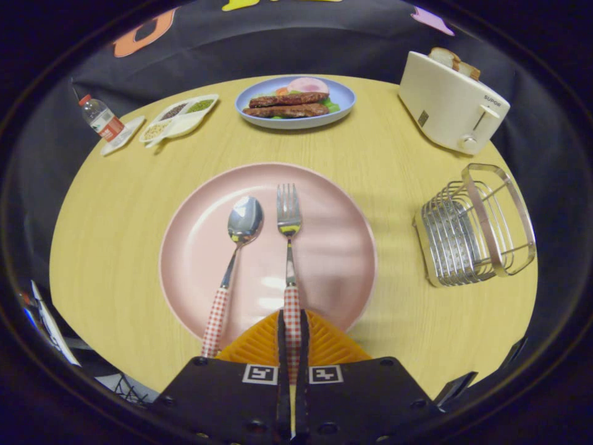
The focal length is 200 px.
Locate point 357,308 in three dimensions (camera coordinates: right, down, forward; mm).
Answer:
(49, 79, 141)

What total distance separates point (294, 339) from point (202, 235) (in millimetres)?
141

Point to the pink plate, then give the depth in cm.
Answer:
[340,259], 16.9 cm

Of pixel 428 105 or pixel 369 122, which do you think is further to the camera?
pixel 369 122

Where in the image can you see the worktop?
[112, 247]

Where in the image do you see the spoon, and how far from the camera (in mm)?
(246, 219), 181 mm

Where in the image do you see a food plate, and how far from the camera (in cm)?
(296, 102), 23.9 cm

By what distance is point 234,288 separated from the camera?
16.2cm

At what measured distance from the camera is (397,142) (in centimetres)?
24.5

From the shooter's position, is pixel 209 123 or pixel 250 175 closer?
pixel 250 175

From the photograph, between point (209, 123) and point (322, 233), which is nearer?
point (322, 233)

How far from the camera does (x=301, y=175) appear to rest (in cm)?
19.2

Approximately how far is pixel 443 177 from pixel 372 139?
0.120 m

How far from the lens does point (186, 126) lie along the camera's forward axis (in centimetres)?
26.4

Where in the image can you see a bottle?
(100, 118)

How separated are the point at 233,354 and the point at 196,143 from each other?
1.026 feet

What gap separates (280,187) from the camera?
200 mm

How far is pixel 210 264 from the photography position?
171mm

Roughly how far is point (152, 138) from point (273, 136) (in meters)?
0.234

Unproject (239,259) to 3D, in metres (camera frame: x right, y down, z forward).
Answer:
(-0.052, 0.038, 0.174)

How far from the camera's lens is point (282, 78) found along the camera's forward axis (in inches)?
11.55

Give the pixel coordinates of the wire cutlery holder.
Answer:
[473,225]

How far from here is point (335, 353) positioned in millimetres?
80
